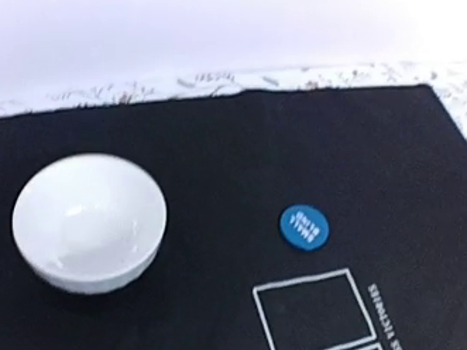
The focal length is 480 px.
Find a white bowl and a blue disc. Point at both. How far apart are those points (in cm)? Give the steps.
White bowl: pixel (89, 215), depth: about 40.7 cm
Blue disc: pixel (302, 222), depth: about 45.1 cm
Difference in the image plane: about 19.4 cm
Depth difference = 45.1 - 40.7 = 4.4 cm
Total distance = sqrt(difference in the image plane^2 + depth difference^2) = sqrt(19.4^2 + 4.4^2) = 19.9 cm
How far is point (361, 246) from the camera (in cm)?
44.2
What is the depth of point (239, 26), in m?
0.541
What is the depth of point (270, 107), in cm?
55.5
